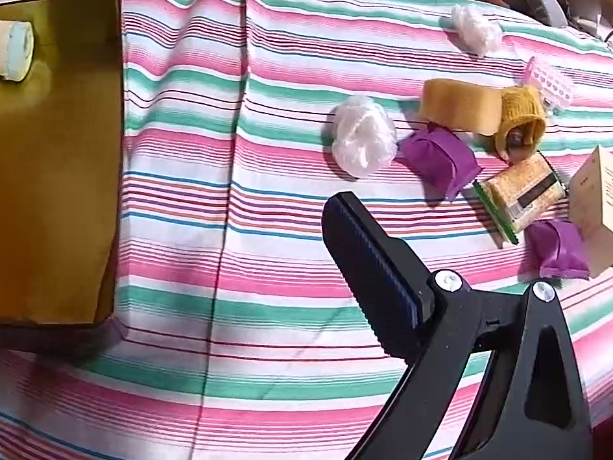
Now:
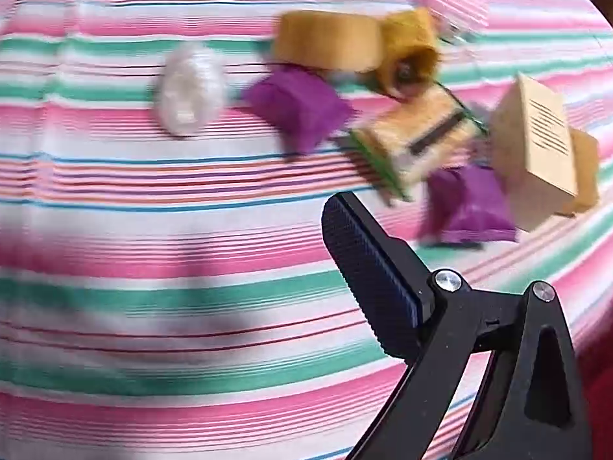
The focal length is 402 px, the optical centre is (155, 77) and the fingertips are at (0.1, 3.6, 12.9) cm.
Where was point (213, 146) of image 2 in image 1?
[376, 188]
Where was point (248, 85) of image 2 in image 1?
[402, 140]
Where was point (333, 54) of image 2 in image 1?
[473, 119]
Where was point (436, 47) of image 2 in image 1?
[544, 120]
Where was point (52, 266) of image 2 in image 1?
[246, 286]
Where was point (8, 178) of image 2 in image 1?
[198, 202]
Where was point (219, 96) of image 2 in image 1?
[391, 148]
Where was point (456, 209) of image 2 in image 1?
[548, 252]
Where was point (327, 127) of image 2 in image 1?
[464, 180]
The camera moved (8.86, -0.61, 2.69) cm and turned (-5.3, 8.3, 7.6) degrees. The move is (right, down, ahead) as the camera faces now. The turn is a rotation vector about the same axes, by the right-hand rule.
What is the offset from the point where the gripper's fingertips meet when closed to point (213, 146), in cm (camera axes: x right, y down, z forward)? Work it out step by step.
Same point in image 1: (376, 188)
Lens distortion: too large to triangulate
Depth: about 24.1 cm
Right of the camera = (x - centre x) * depth / focal length = (213 - 155) * 24.1 / 402 = 3.5 cm
Down from the camera = (y - centre y) * depth / focal length = (146 - 77) * 24.1 / 402 = 4.1 cm
Offset = (right, down, depth) - fingertips = (3.5, 4.1, 24.1) - (0.1, 3.6, 12.9) = (3.4, 0.5, 11.2) cm
If I closed now, would that point be between the fingertips? no
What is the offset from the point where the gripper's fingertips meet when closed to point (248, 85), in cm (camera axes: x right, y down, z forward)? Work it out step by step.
Same point in image 1: (402, 140)
Lens distortion: too large to triangulate
Depth: about 25.5 cm
Right of the camera = (x - centre x) * depth / focal length = (248 - 155) * 25.5 / 402 = 5.9 cm
Down from the camera = (y - centre y) * depth / focal length = (85 - 77) * 25.5 / 402 = 0.5 cm
Offset = (right, down, depth) - fingertips = (5.9, 0.5, 25.5) - (0.1, 3.6, 12.9) = (5.8, -3.1, 12.6) cm
If I closed now, would that point be between the fingertips? no
